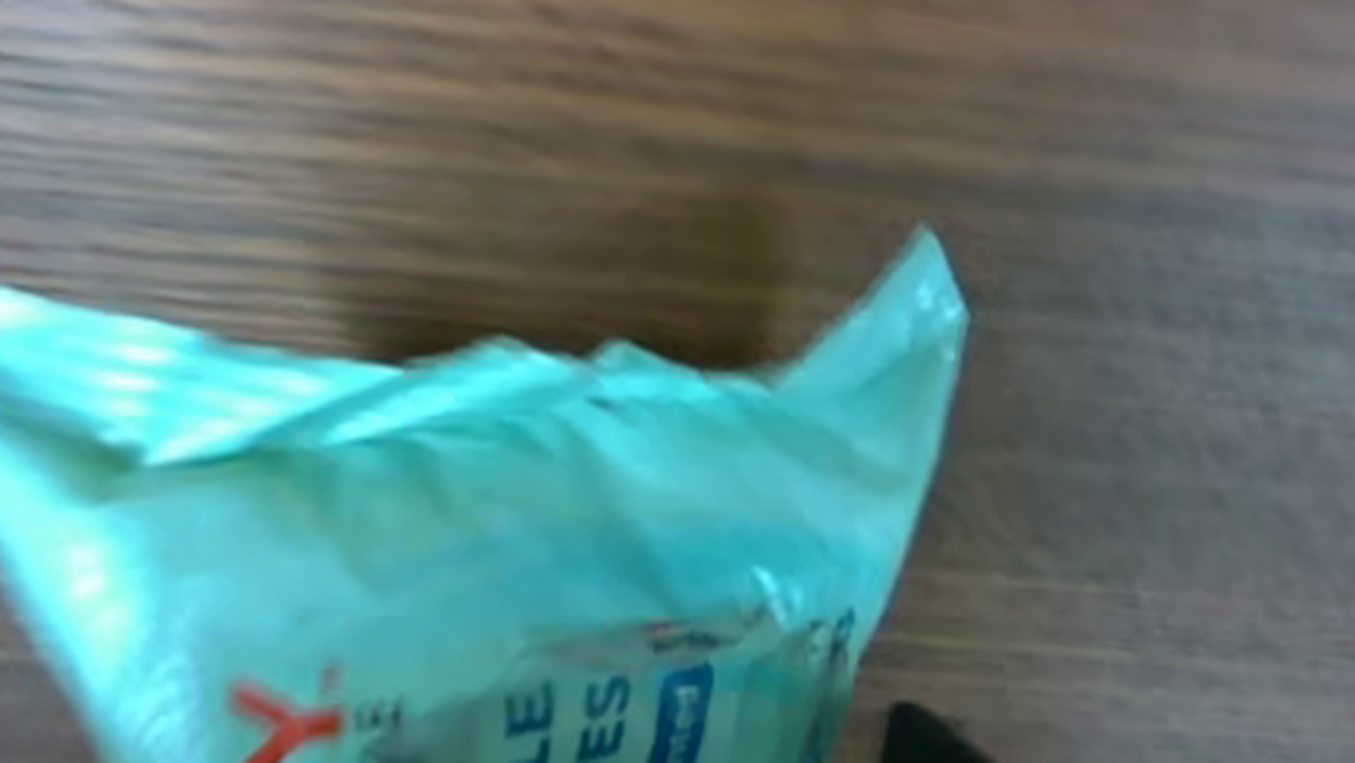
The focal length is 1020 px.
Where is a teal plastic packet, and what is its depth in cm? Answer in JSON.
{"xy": [455, 598], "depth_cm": 6.9}
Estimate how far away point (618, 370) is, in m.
0.084
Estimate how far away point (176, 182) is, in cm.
10.6
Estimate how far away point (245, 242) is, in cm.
10.8
